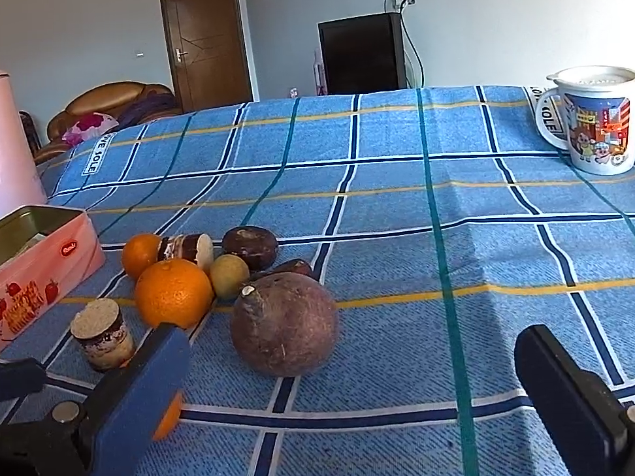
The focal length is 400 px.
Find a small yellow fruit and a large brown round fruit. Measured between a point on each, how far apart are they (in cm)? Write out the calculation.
Small yellow fruit: at (227, 270), depth ≈ 23.0 cm
Large brown round fruit: at (285, 317), depth ≈ 15.9 cm
Offset in the image plane ≈ 4.8 cm
Depth offset = 23.0 - 15.9 = 7.1 cm
Total distance = √(offset in the image plane² + depth offset²) = √(4.8² + 7.1²) = 8.6 cm
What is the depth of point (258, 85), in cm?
433.8
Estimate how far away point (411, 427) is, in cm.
14.0
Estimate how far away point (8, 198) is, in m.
0.393
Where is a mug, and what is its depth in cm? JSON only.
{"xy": [598, 99], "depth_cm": 30.8}
